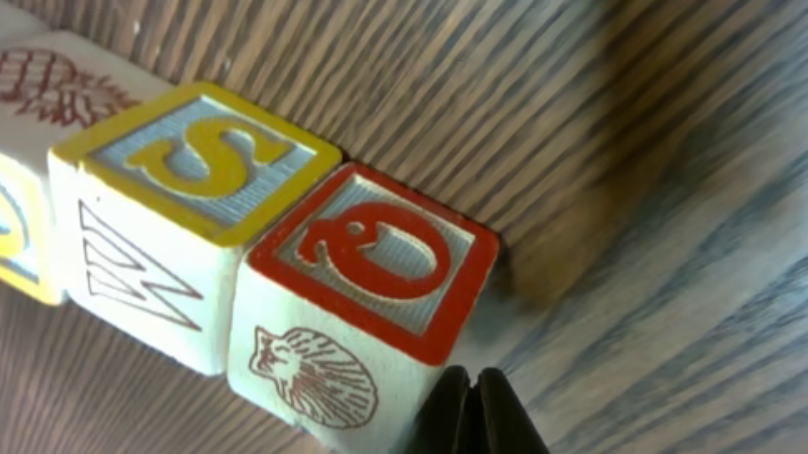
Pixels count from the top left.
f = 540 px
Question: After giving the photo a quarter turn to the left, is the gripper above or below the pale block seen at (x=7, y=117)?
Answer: above

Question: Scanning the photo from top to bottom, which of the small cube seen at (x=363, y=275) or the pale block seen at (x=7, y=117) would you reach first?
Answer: the pale block

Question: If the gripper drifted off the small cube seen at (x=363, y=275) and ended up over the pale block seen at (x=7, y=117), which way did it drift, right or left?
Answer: left

